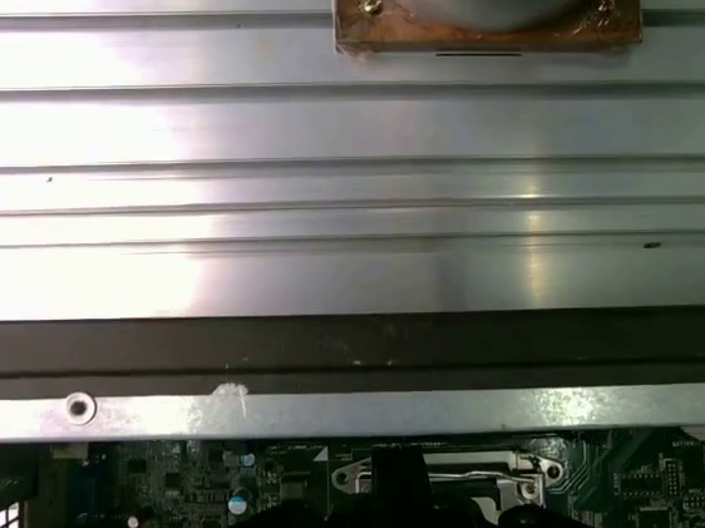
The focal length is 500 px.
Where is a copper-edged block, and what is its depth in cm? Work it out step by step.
Position in the image: (484, 25)
Edges: (333, 11), (640, 11)
Size in the image = 640 − 333 = 307 px
Real size ≈ 15.7 cm
Depth = focal length × real size / size in the image = 500 × 15.7 / 307 = 25.6 cm
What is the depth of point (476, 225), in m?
0.252
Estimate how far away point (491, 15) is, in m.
0.240
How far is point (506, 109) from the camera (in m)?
0.256
